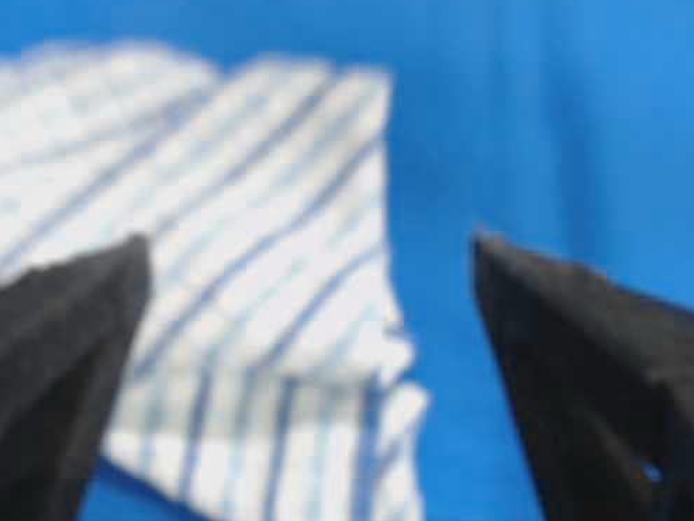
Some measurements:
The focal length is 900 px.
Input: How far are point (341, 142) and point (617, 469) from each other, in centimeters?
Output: 19 centimeters
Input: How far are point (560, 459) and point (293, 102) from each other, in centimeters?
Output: 21 centimeters
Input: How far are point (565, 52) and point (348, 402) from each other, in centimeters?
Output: 17 centimeters
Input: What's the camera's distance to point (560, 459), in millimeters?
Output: 131 millimeters
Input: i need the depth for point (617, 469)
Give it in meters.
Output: 0.13 meters
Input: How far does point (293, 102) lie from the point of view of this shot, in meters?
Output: 0.32 meters
